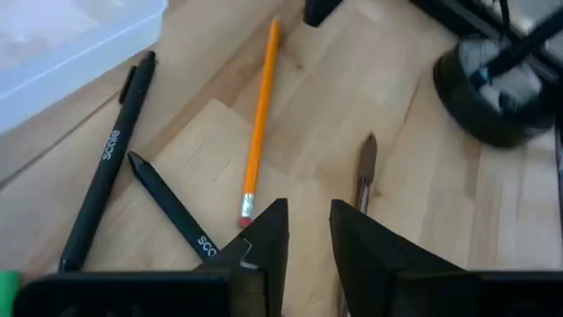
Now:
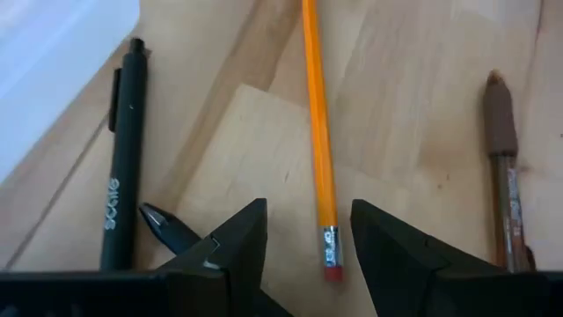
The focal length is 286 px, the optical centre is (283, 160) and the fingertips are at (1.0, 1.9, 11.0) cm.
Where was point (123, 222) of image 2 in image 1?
[114, 159]
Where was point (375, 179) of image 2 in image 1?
[285, 176]
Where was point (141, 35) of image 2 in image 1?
[155, 50]
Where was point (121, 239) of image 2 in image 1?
[112, 168]
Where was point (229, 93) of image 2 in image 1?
[204, 102]
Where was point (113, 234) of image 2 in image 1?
[107, 163]
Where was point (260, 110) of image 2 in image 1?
[222, 118]
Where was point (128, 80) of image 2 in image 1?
[140, 75]
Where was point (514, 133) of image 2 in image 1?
[373, 169]
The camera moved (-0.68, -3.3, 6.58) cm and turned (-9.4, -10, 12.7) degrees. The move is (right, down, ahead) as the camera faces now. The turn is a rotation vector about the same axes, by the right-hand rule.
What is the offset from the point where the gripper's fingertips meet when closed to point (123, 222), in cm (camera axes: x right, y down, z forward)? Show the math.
Same point in image 1: (114, 159)
Lens distortion: small
Without the rotation = (114, 159) rotated by (9.4, 10, -12.7) degrees = (173, 143)
Disparity in y = 143 − 222 = -79 px
Pixels from centre = 143 − 160 = -17 px
Depth = (focal length × move down − pixels from centre × move ahead) / disparity = (286 × (-3.3) − (-17) × 6.58) / (-79) = (-943.8 − (-111.86)) / (-79) = -831.94 / (-79) = 10.5 cm
Right of the camera = (x − centre x) × depth / focal length = (123 − 283) × 10.5 / 286 = -5.9 cm
Down from the camera = (y − centre y) × depth / focal length = (222 − 160) × 10.5 / 286 = 2.3 cm
From the fingertips = (right, down, depth) − fingertips = (-5.9, 2.3, 10.5) − (1.0, 1.9, 11.0) = (-6.9, 0.4, -0.5) cm
Would the fingertips close on that exact spot? no
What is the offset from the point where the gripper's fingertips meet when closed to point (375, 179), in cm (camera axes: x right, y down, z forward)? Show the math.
Same point in image 1: (285, 176)
Lens distortion: small
Without the rotation = (285, 176) rotated by (9.4, 10, -12.7) degrees = (334, 123)
Disparity in y = 123 − 179 = -56 px
Pixels from centre = 123 − 160 = -37 px
Depth = (focal length × move down − pixels from centre × move ahead) / disparity = (286 × (-3.3) − (-37) × 6.58) / (-56) = (-943.8 − (-243.46)) / (-56) = -700.34 / (-56) = 12.5 cm
Right of the camera = (x − centre x) × depth / focal length = (375 − 283) × 12.5 / 286 = 4.0 cm
Down from the camera = (y − centre y) × depth / focal length = (179 − 160) × 12.5 / 286 = 0.8 cm
From the fingertips = (right, down, depth) − fingertips = (4.0, 0.8, 12.5) − (1.0, 1.9, 11.0) = (3.0, -1.1, 1.5) cm
Would the fingertips close on that exact spot? no
